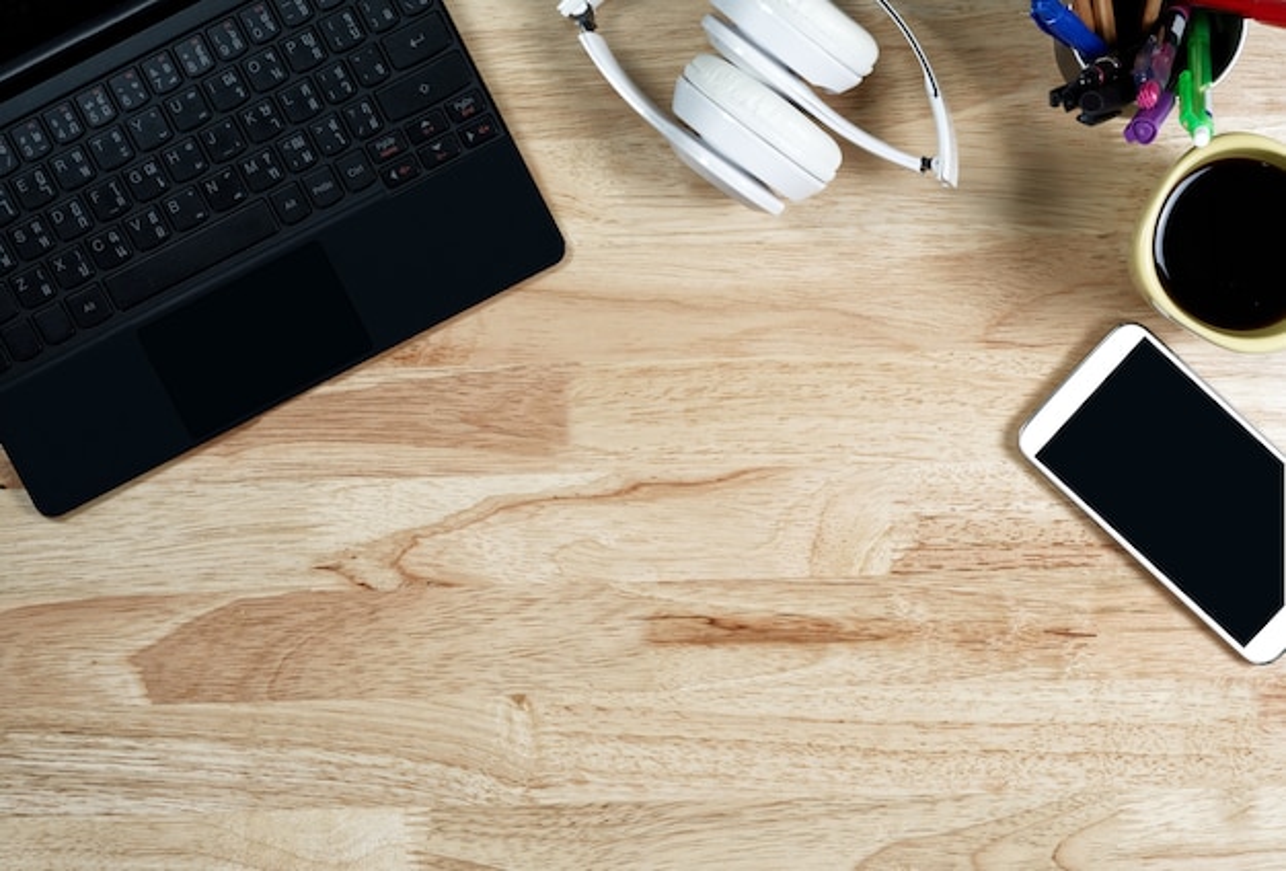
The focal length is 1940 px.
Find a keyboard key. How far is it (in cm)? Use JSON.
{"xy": [192, 255], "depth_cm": 87.9}
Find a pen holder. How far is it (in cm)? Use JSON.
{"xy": [1219, 60], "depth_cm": 82.3}
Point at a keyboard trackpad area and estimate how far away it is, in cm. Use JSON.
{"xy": [255, 342], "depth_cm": 88.6}
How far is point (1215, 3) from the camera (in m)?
0.793
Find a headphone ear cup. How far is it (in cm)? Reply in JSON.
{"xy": [754, 128], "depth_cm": 81.2}
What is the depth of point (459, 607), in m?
0.896
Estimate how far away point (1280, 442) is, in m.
0.890
